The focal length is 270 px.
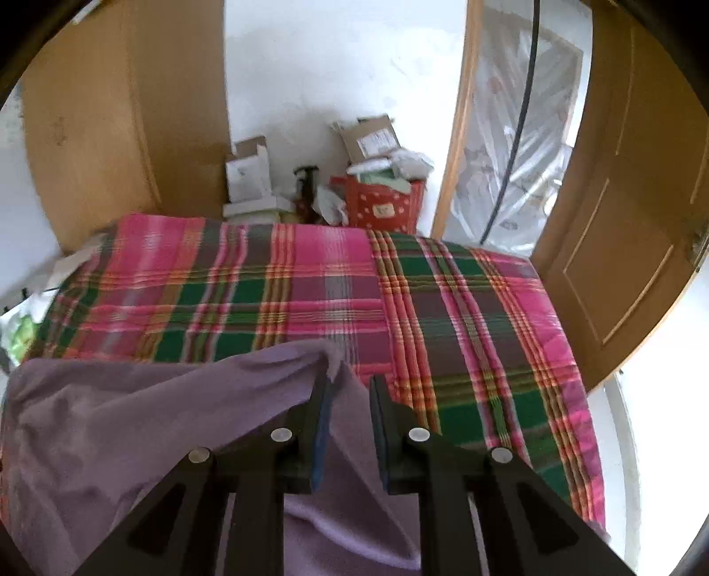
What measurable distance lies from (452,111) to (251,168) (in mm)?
860

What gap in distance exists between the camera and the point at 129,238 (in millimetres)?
316

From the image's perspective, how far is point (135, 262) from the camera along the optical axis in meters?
0.309

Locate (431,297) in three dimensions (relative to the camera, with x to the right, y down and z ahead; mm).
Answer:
(85, -15, 286)

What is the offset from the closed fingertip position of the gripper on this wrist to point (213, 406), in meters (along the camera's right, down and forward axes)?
(-0.097, 0.030, 0.034)

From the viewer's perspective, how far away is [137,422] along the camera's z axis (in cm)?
14.6

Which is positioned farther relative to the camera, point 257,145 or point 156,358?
point 257,145

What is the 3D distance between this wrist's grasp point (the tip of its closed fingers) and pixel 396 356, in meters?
0.112

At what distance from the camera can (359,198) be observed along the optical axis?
3.016 ft

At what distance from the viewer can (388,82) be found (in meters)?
0.777

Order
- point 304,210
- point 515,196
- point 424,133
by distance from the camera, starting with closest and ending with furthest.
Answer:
point 424,133 → point 304,210 → point 515,196

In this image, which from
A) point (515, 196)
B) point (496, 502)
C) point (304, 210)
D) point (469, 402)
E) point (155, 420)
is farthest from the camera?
point (515, 196)

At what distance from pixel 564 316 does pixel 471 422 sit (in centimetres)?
144.7

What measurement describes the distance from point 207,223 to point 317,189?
2.735 ft

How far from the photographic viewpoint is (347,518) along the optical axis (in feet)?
0.419

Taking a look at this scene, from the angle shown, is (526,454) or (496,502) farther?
(526,454)

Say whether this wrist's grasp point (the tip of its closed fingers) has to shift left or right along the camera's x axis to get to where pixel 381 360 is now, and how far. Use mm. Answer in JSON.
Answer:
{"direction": "right", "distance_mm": 24}

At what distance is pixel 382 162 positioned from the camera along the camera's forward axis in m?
0.854

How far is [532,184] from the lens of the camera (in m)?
1.248

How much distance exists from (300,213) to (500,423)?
111.5 centimetres

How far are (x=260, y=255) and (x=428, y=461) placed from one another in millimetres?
311

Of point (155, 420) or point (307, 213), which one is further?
point (307, 213)

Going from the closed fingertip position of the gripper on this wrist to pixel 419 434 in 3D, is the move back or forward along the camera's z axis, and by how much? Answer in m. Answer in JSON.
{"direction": "back", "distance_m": 0.053}

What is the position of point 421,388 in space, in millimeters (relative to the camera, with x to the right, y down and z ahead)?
(57, 64, 214)

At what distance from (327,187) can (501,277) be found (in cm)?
95.8

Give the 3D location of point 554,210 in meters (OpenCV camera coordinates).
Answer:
(1.256, -0.625, 1.270)

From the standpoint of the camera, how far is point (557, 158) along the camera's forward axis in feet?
3.538
